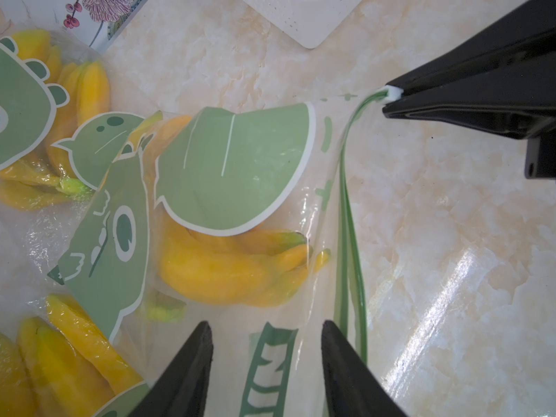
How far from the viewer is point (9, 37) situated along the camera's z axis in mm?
254

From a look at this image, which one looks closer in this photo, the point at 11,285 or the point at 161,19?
the point at 11,285

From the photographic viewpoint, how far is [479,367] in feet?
0.765

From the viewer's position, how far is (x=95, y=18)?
350mm

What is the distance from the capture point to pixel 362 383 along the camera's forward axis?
0.066 m

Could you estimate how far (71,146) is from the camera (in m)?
0.267

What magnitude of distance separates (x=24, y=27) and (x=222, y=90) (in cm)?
27.7

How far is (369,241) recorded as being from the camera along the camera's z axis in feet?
0.863

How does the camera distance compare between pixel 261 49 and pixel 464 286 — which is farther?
pixel 261 49

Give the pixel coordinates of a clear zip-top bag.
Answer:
(233, 169)

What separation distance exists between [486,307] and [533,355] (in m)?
0.049

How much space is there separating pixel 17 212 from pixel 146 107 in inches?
9.23

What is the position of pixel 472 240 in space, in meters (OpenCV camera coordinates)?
(0.201, 0.031, 0.253)

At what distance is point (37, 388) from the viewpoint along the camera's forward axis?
220 millimetres

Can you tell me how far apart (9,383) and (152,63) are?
1.264ft

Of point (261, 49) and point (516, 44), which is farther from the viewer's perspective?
point (261, 49)

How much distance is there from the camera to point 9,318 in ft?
0.962

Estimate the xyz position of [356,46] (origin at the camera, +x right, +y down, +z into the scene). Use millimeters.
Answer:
(101, -200, 306)
